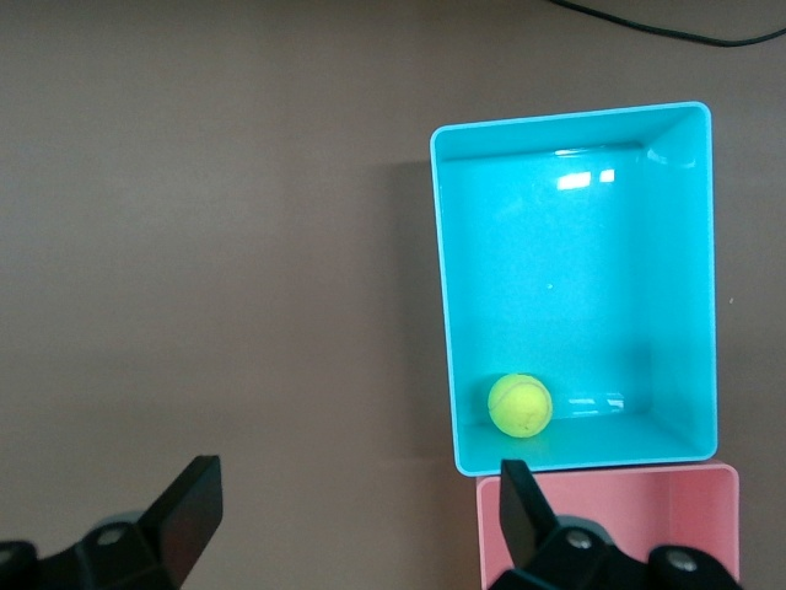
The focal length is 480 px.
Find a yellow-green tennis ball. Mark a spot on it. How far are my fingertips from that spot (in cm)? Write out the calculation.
Where the fingertips would meet: at (364, 470), depth ≈ 16.4 cm
Yellow-green tennis ball: at (520, 400), depth ≈ 48.2 cm
Forward = object depth − fingertip depth = 48.2 − 16.4 = 31.8 cm
Right of the fingertips ≈ 13.7 cm
Down from the fingertips ≈ 4.5 cm
Straight-line distance = √(forward² + right² + down²) = √(31.8² + 13.7² + 4.5²) = 34.9 cm
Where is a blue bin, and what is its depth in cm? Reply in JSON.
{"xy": [574, 218], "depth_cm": 51.4}
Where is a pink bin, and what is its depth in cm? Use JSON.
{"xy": [680, 504], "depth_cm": 52.4}
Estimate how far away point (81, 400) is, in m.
0.559
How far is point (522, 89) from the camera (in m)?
0.503
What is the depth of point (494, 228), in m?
0.519
